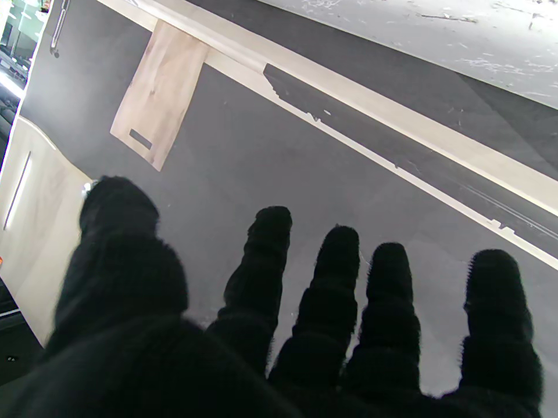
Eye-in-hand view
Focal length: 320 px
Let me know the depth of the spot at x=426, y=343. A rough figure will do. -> Roughly 48 cm.
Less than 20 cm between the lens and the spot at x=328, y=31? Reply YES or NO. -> NO.
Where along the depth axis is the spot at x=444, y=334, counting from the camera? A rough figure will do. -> Around 47 cm.
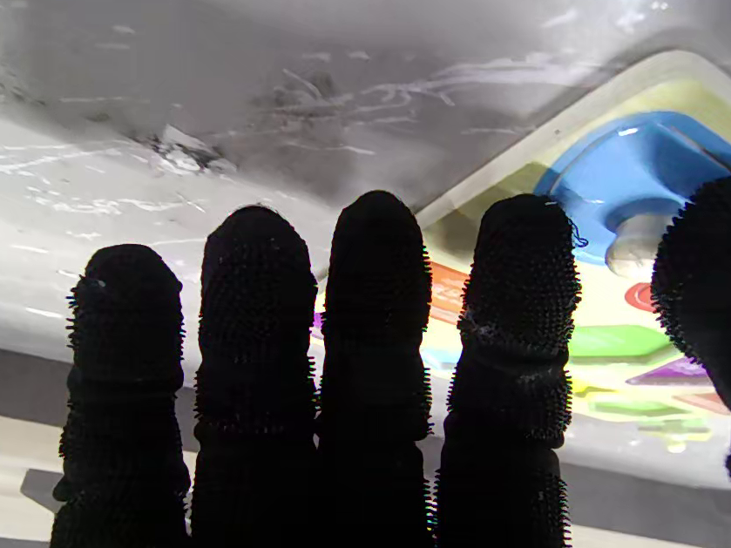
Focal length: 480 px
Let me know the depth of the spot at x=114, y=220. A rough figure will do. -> Roughly 14 cm.
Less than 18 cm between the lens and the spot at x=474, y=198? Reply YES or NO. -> YES.
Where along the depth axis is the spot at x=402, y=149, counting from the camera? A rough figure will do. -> Around 9 cm.
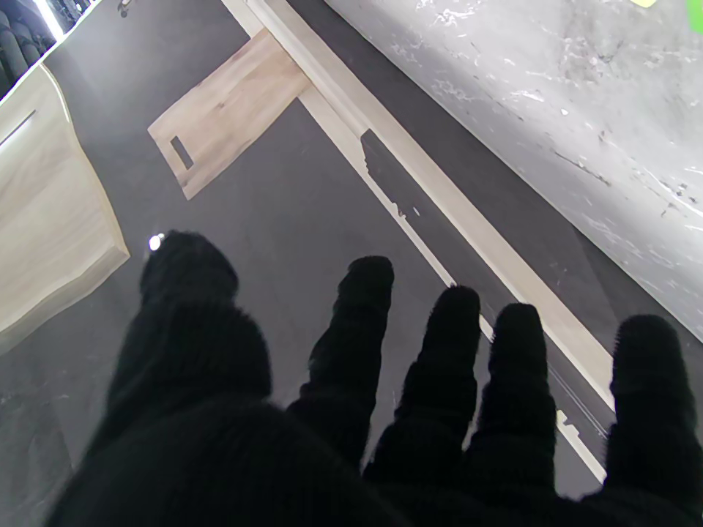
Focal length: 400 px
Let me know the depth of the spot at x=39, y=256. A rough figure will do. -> Roughly 70 cm.
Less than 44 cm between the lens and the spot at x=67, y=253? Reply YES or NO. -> NO.
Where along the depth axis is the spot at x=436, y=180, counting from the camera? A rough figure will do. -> Around 55 cm.
